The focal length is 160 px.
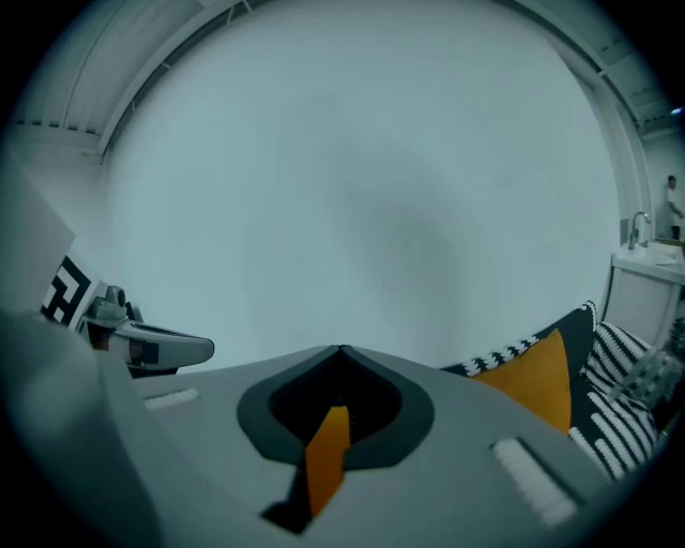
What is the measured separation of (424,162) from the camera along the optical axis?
324mm

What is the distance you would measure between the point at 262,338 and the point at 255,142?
60.9 cm

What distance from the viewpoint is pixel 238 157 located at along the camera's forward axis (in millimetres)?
385

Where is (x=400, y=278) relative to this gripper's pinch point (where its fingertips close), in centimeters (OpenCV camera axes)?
(15.2, -3.3, 27.5)

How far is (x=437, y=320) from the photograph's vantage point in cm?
38.3

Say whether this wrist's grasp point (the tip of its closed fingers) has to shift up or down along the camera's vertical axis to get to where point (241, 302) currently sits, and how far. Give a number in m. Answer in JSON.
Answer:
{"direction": "down", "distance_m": 0.048}

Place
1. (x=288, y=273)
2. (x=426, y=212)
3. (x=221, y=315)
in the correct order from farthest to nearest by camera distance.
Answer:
(x=221, y=315)
(x=288, y=273)
(x=426, y=212)

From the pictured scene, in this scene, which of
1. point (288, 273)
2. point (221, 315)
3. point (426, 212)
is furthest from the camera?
point (221, 315)

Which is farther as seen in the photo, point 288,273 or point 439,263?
point 288,273

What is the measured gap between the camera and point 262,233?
0.41 meters

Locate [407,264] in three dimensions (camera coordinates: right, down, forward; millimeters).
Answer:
(159, -14, 373)

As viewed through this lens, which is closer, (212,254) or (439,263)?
(439,263)

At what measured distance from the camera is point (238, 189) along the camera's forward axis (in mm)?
402

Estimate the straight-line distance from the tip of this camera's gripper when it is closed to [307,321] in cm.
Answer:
35.4

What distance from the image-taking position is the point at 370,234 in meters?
0.37

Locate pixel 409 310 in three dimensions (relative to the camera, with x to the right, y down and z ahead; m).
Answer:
(0.174, 0.103, 0.391)

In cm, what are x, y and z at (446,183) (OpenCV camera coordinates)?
(25.6, -21.2, 32.4)

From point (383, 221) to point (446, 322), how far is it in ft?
1.04

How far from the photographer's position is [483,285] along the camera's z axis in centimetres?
35.0

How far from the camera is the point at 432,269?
1.198 ft

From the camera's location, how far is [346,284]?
403mm

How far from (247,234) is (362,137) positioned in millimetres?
404

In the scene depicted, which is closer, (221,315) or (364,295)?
(364,295)

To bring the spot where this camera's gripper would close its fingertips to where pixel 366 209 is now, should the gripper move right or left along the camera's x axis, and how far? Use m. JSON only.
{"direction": "right", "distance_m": 0.066}

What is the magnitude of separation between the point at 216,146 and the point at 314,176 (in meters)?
0.41

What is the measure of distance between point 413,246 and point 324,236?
21.6 centimetres

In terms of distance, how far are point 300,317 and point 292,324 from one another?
3.7 centimetres
